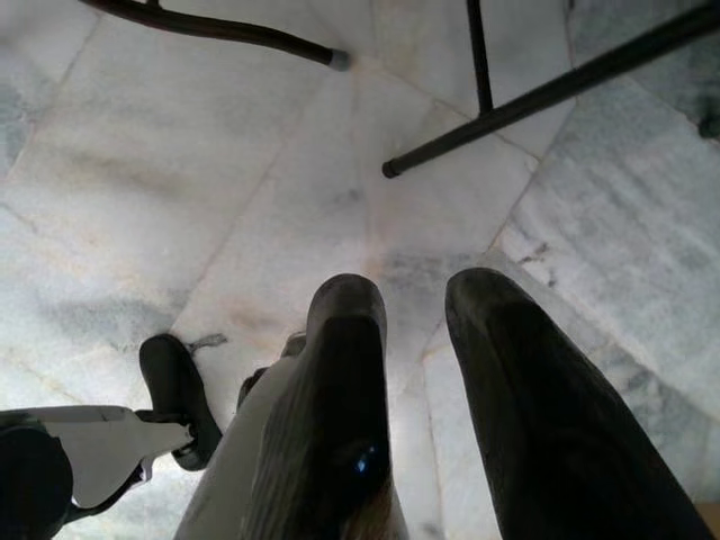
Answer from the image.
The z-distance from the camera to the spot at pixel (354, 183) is 64.0 cm.
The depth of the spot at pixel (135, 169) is 64.4 cm.
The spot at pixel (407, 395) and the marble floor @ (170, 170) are 46.8 cm apart.
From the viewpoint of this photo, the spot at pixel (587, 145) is 64.0 cm away.
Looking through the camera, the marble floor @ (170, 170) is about 64.3 cm away.
